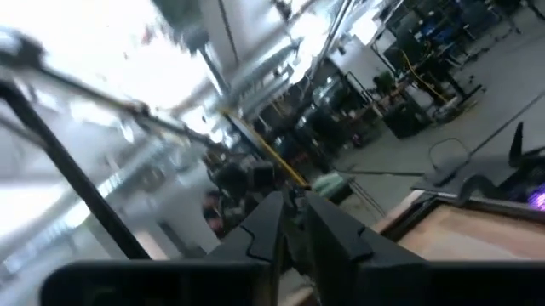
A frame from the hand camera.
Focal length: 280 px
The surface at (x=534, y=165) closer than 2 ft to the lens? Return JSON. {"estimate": false}
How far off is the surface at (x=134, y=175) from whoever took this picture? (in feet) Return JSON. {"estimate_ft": 13}
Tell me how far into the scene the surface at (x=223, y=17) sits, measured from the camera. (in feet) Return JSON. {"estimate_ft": 12}
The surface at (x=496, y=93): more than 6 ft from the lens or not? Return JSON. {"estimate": true}
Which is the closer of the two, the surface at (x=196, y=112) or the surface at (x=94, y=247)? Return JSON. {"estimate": "surface at (x=94, y=247)"}
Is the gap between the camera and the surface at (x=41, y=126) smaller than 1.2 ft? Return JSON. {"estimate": false}
